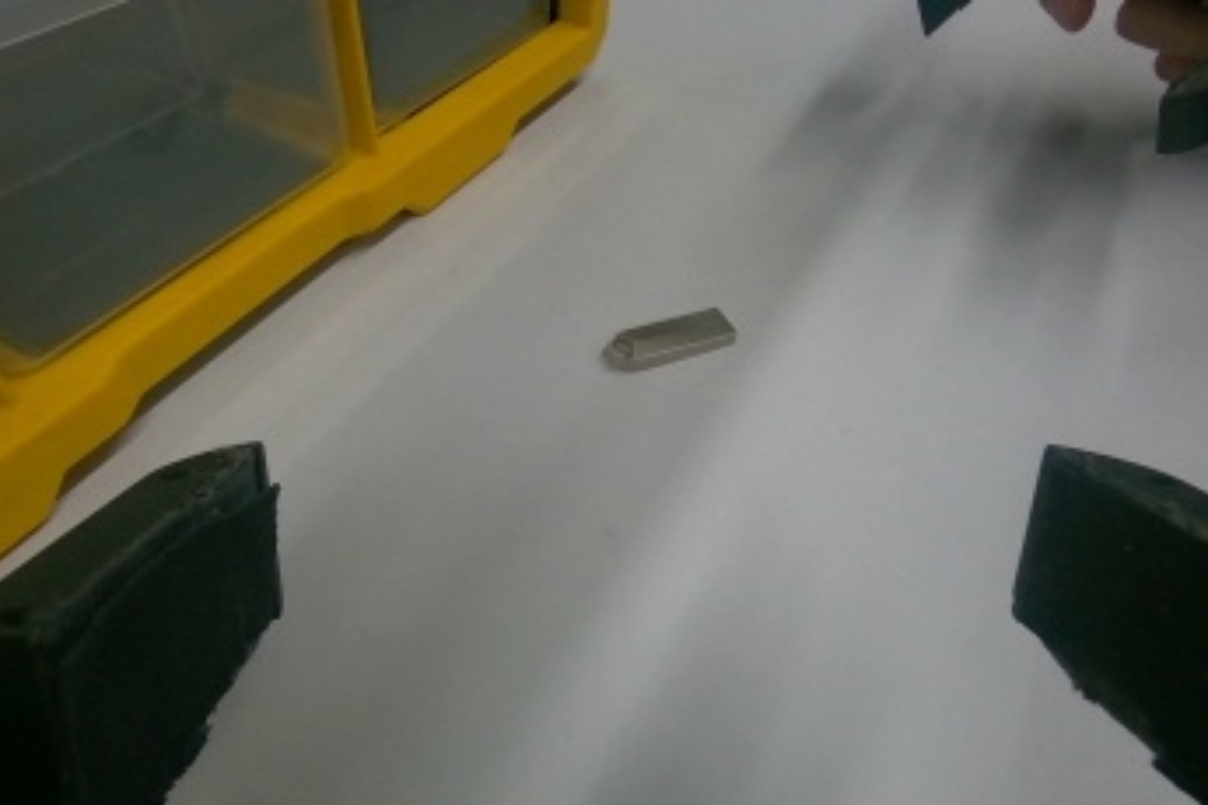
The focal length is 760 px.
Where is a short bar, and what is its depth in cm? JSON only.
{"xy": [674, 337], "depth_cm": 22.5}
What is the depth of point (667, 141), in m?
0.302
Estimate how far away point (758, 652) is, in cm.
16.9
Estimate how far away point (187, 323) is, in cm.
19.1
